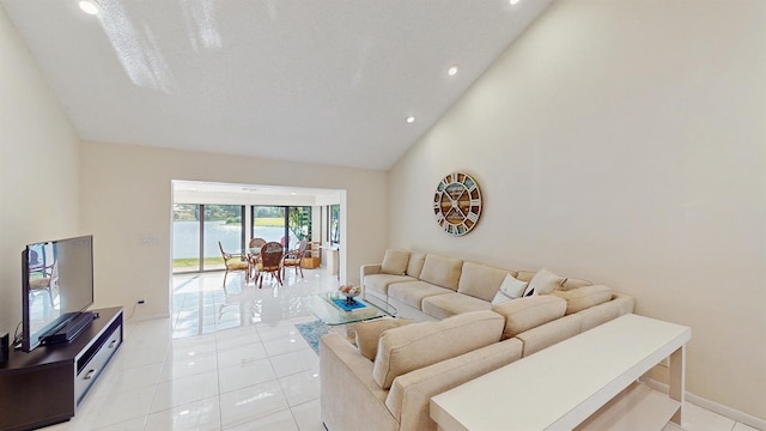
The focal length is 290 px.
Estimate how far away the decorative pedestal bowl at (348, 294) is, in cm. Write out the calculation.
Edge pixels: (338, 290), (360, 290)
True size: about 27.6 cm
Apparent size = 360 - 338 = 22 px
Distance = focal length * true size / apparent size = 290 * 27.6 / 22 = 363.8 cm
